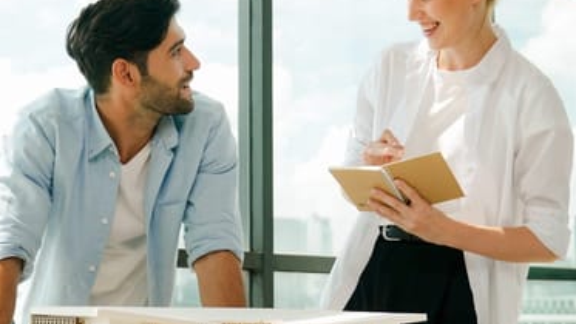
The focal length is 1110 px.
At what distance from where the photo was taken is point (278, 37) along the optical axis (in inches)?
140

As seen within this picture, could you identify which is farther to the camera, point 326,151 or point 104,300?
point 326,151

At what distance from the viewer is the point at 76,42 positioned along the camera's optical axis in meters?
2.29

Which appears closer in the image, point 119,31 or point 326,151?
point 119,31

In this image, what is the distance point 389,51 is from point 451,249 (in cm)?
45

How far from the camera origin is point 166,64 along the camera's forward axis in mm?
2225

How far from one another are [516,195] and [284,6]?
4.91 ft

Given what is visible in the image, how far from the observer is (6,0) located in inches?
109

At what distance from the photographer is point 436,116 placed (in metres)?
2.32

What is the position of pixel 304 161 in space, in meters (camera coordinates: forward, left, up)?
(3.60, -0.05, 0.00)

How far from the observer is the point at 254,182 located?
3378 millimetres

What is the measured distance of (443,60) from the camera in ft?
7.70

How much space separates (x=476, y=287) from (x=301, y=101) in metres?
1.50

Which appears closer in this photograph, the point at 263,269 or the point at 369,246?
the point at 369,246

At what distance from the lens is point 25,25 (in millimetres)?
2808

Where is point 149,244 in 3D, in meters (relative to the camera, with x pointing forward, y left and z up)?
(2.25, 0.28, -0.17)

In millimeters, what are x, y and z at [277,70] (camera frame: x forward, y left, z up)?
(3540, 35, 293)

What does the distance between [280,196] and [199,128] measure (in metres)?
1.22

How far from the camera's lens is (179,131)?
90.6 inches

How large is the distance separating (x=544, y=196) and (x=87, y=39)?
972mm

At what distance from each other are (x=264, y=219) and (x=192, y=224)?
3.38 ft
